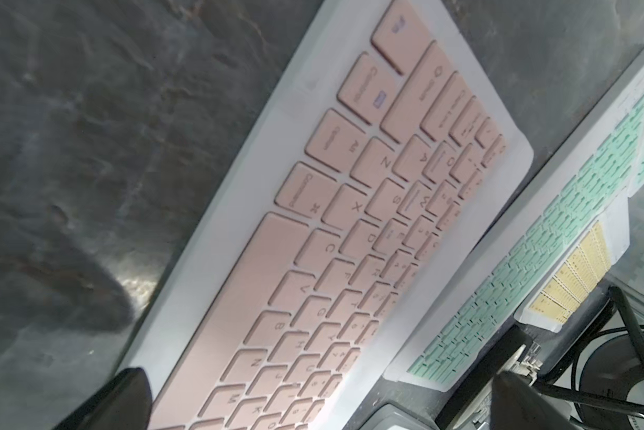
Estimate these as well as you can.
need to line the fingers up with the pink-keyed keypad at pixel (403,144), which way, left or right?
right
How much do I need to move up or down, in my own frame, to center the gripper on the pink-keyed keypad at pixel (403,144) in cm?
4.6 up
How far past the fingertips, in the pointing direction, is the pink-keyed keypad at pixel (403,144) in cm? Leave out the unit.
5.4
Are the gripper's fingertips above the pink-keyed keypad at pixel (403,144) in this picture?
no
